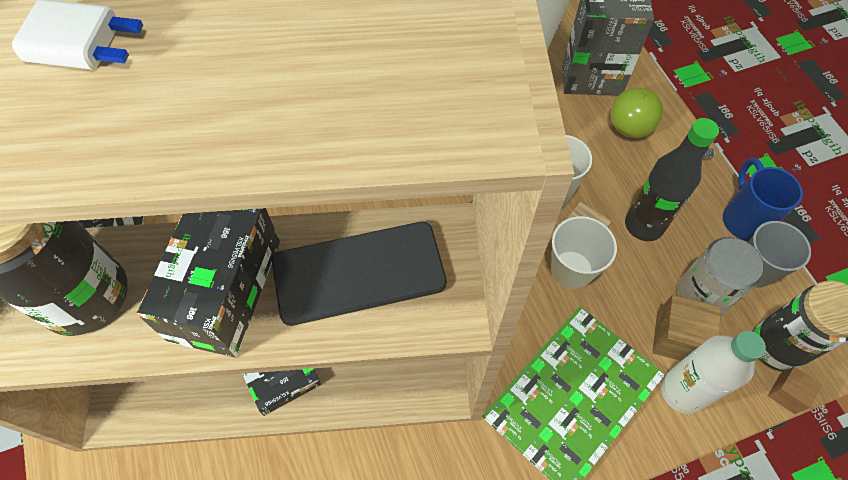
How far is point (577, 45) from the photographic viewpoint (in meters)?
0.973

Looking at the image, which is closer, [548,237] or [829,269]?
[548,237]

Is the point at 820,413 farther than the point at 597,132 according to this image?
Yes

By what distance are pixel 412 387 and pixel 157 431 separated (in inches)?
12.76

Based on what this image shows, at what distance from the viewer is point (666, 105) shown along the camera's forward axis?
1056 millimetres

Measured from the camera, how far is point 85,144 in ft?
1.050

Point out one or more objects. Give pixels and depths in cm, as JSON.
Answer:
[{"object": "cup", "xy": [581, 251], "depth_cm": 91.8}, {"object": "bottle", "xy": [670, 183], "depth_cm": 81.3}]

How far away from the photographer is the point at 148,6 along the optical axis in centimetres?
36.5

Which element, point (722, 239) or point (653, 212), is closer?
point (722, 239)

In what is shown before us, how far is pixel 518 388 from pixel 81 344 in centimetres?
50.9

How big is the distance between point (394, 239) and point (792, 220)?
5.089 ft

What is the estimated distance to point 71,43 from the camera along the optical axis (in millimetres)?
331

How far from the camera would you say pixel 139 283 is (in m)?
0.588

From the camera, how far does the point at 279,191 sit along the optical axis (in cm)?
30.8

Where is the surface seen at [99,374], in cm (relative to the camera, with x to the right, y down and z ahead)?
(-28.0, 11.6, 54.9)

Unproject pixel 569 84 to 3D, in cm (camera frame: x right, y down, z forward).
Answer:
(23.9, -25.6, 104.6)

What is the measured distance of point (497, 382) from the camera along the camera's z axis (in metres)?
0.841

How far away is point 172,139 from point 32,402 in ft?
1.731
